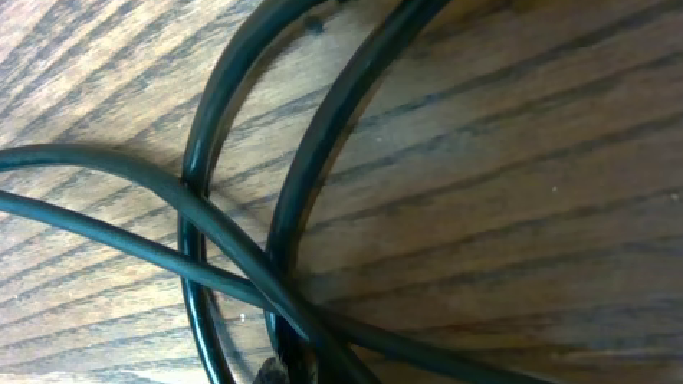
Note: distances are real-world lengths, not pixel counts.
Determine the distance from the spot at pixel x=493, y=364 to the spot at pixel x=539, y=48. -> 51 millimeters
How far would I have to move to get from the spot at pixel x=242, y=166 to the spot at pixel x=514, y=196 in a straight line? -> 48 millimeters
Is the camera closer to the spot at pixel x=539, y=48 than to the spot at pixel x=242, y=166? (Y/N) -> Y
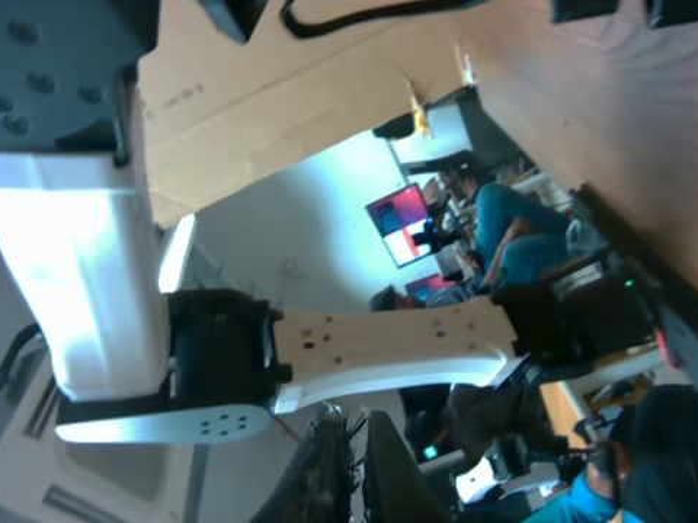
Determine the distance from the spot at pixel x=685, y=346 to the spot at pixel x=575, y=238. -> 179 millimeters
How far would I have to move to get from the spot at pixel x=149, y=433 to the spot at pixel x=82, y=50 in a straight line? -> 248 millimeters
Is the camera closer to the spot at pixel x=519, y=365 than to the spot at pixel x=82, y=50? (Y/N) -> N
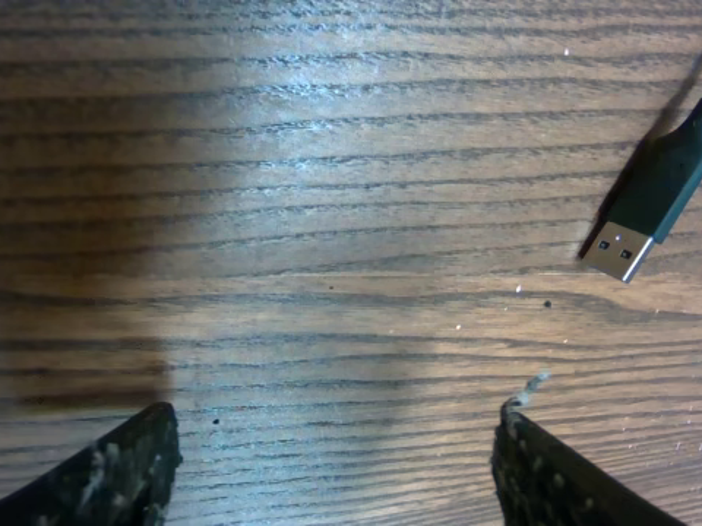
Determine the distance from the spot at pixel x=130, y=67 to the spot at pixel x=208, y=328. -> 53 millimeters
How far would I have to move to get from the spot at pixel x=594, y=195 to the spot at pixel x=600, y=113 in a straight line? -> 21 millimeters
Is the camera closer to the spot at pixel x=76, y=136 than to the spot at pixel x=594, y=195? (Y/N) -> Y
